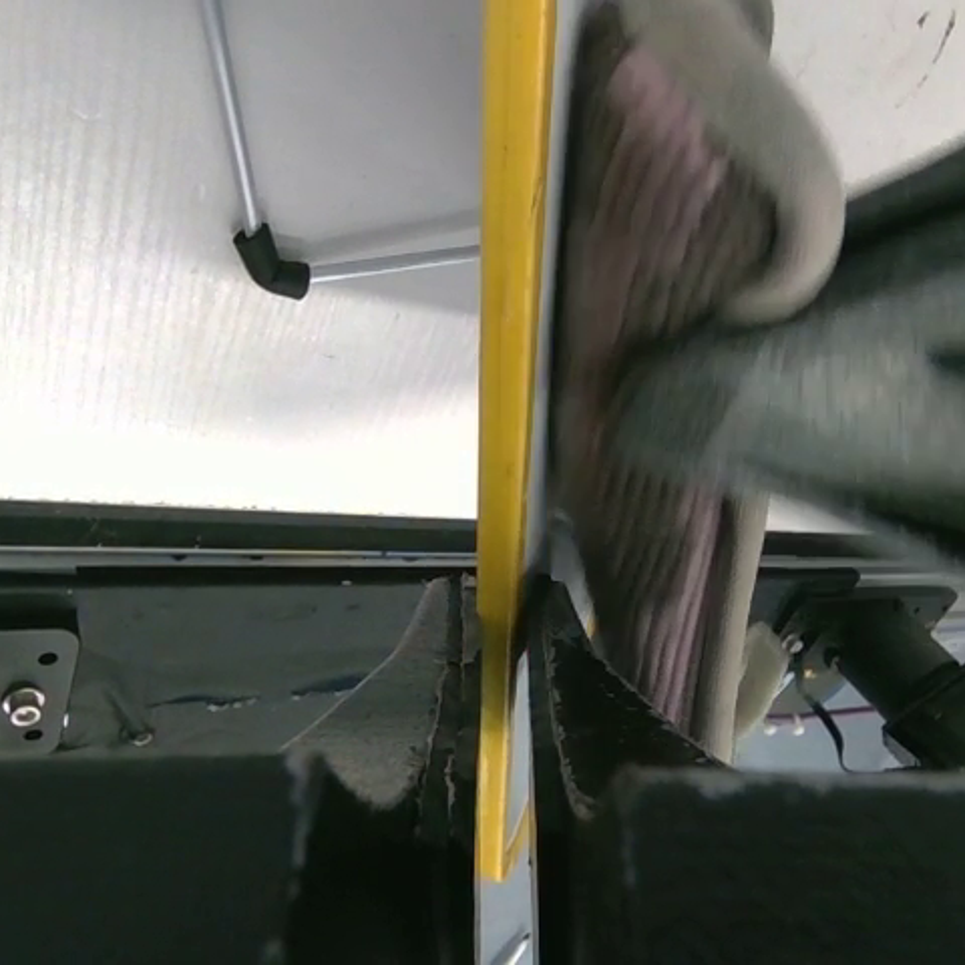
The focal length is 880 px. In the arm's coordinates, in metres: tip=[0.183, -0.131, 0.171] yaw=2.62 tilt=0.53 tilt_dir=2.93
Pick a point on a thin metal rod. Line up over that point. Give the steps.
Thin metal rod: at (248, 189)
Going straight down, the gripper lands at: (262, 251)
Gap right in the image ~ -0.001 m
Gap up in the image ~ 0.017 m
Image right, in the arm's axes = (cos(yaw), sin(yaw)) = (cos(2.62), sin(2.62)) = (-0.867, 0.498)
Image up, in the arm's axes = (-sin(yaw), cos(yaw)) = (-0.498, -0.867)
Move = gap right * image right + gap up * image up = -0.001 * (-0.867, 0.498) + 0.017 * (-0.498, -0.867) = (-0.008, -0.015) m
Target = tip + move = (0.183, -0.131) + (-0.008, -0.015) = (0.175, -0.146) m
Length of the move = sqrt((-0.008)**2 + (-0.015)**2) = 0.017 m
Already lined up (within 0.02 m)? 0.017 < 0.02, so yes
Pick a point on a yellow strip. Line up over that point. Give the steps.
Yellow strip: at (503, 252)
Going straight down, the gripper lands at: (262, 251)
Gap right in the image ~ -0.011 m, ignoring height (the point only appears right of the landing spot because of the viewpoint)
Gap up in the image ~ 0.076 m
Image right, in the arm's axes = (cos(yaw), sin(yaw)) = (cos(2.62), sin(2.62)) = (-0.867, 0.498)
Image up, in the arm's axes = (-sin(yaw), cos(yaw)) = (-0.498, -0.867)
Move = gap right * image right + gap up * image up = -0.011 * (-0.867, 0.498) + 0.076 * (-0.498, -0.867) = (-0.028, -0.071) m
Target = tip + move = (0.183, -0.131) + (-0.028, -0.071) = (0.155, -0.202) m
Length of the move = sqrt((-0.028)**2 + (-0.071)**2) = 0.076 m
Already lined up (within 0.02 m)? 0.076 >= 0.02, so no
